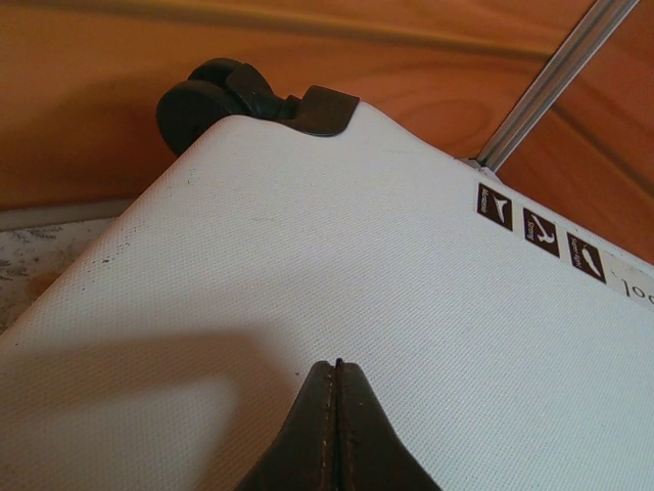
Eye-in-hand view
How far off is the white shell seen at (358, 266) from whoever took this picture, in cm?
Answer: Somewhere near 16.7 cm.
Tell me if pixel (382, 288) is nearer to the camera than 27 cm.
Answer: Yes.
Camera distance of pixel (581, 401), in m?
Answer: It's 0.165 m away.
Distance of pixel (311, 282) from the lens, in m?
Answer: Approximately 0.154 m.
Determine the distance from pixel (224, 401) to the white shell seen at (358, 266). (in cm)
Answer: Close to 7.5 cm.
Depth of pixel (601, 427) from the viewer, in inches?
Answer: That's 6.3 in.
